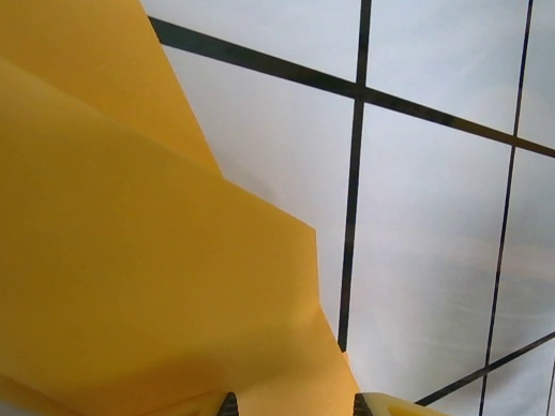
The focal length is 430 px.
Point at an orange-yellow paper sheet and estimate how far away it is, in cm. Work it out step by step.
Pixel: (122, 281)
Endpoints: (77, 412), (205, 170)
Apparent span = √((205 − 77)² + (412 − 170)²) = 274 px
Physical span ≈ 4.7 cm
Depth = focal length × physical span ÷ apparent span = 430 × 4.7 ÷ 274 = 7.4 cm
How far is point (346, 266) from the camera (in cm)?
11.6
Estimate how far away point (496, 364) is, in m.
0.196
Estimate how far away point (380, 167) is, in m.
0.120
